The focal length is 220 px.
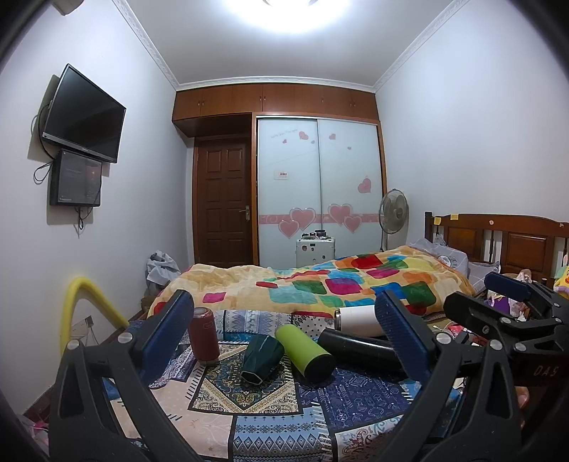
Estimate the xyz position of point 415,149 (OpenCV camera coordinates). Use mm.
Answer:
(1247, -771, 1735)

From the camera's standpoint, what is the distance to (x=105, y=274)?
1.090 m

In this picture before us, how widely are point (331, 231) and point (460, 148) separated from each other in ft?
5.219

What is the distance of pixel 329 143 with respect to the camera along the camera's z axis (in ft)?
7.644

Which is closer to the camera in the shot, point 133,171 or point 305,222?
point 133,171

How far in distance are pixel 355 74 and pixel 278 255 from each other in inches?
93.00

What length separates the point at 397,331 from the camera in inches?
3.51

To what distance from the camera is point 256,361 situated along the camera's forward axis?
33.6 cm

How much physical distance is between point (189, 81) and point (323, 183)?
6.848 ft

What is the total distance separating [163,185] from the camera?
6.901 ft

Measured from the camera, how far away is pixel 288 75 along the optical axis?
216.1cm

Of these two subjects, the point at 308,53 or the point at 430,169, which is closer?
the point at 430,169

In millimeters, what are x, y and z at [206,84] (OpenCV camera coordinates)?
(-967, -1773, 2121)

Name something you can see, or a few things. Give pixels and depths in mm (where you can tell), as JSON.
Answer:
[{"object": "red bottle", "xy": [203, 336], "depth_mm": 368}, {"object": "colourful blanket", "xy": [320, 280], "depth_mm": 1002}, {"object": "lime green bottle", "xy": [304, 353], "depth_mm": 350}, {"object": "patterned cloth", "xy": [248, 426]}, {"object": "white bottle", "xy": [359, 320], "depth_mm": 454}, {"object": "fan", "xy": [393, 211], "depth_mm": 1870}]

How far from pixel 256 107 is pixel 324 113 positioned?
78.8 cm

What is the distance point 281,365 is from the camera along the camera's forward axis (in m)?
0.390

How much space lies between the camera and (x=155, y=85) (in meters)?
1.572

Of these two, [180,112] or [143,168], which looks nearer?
[143,168]
